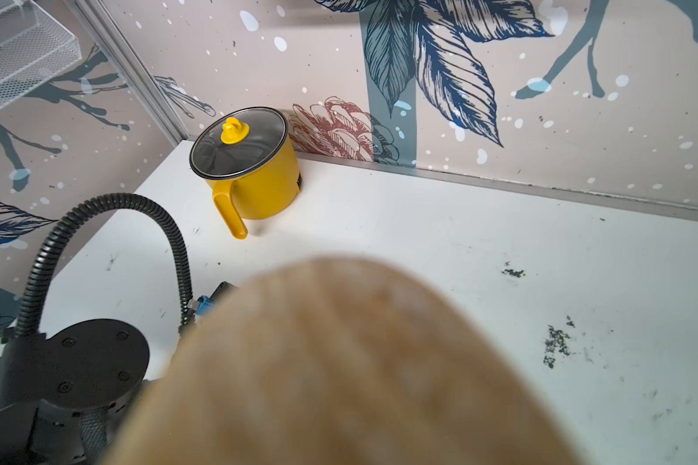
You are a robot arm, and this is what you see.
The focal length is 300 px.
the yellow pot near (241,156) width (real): 6in
